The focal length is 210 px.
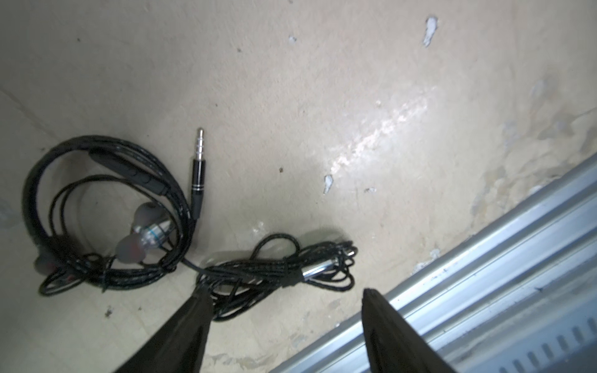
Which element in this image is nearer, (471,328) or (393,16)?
(393,16)

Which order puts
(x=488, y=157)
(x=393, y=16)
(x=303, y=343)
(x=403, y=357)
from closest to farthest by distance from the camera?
(x=403, y=357), (x=393, y=16), (x=488, y=157), (x=303, y=343)

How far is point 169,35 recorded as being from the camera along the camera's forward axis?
0.09m

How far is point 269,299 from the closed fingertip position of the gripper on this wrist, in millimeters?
38

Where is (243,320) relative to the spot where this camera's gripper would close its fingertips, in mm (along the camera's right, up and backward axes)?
(-29, -31, -35)

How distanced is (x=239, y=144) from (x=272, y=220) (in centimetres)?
4.1

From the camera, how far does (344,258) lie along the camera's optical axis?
0.12m

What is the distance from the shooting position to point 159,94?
0.09 metres

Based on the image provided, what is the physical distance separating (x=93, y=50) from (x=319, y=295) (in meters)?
0.16

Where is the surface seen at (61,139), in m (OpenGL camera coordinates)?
(-0.103, 0.018, -0.094)

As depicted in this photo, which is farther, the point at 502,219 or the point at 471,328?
the point at 471,328

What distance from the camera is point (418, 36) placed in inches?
3.64

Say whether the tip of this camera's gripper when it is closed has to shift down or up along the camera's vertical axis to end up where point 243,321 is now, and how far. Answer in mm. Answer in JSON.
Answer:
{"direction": "down", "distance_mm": 32}

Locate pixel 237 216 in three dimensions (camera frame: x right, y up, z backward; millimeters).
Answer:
(-27, -18, -110)

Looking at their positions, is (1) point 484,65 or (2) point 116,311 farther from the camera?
(2) point 116,311

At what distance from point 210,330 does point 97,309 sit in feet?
0.22

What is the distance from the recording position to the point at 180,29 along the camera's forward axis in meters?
0.09

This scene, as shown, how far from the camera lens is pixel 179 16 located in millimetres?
85

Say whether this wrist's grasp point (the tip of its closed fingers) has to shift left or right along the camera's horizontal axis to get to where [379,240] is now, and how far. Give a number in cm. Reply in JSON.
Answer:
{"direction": "right", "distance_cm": 5.2}

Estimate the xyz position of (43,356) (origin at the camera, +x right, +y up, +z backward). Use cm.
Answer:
(-15.3, -10.3, -13.0)

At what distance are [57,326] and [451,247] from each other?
239 mm

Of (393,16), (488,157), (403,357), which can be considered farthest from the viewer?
(488,157)

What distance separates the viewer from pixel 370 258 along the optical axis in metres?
0.12

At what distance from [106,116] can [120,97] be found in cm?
1.1

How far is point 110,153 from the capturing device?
0.09 meters

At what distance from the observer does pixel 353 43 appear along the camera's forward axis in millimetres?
92

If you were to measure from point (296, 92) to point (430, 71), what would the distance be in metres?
0.06
